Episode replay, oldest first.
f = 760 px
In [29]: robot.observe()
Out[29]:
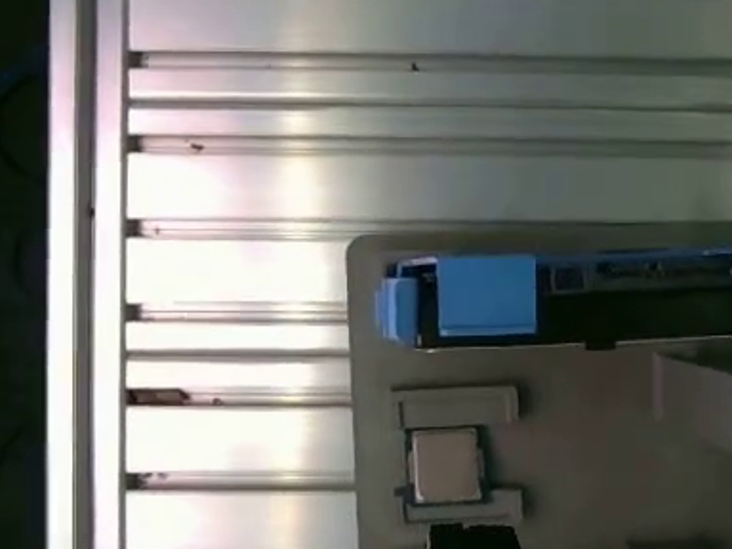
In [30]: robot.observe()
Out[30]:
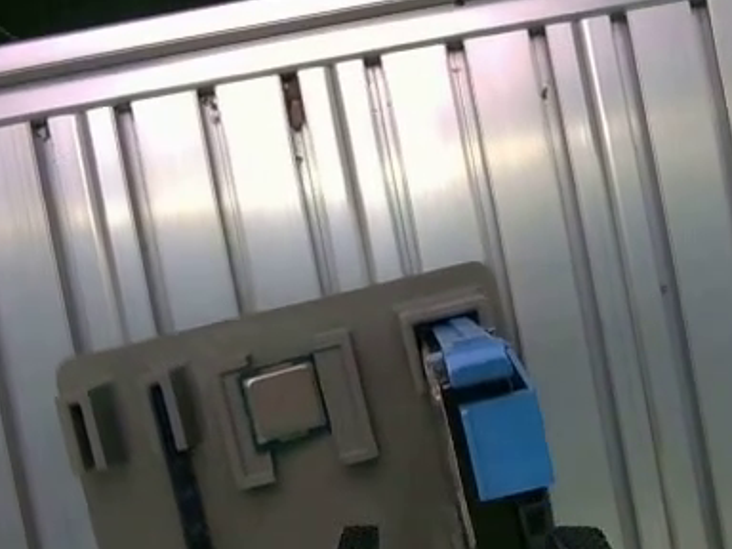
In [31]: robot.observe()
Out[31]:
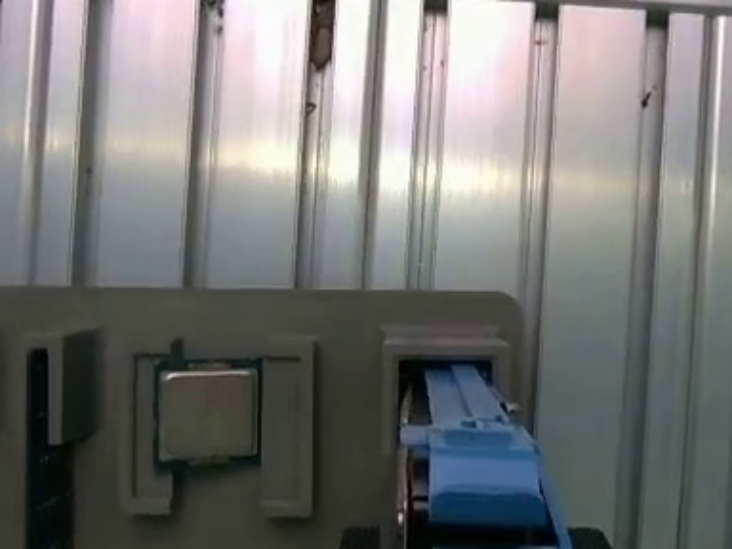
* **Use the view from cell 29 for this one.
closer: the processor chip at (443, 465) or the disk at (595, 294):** the disk
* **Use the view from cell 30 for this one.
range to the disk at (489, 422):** 200 millimeters
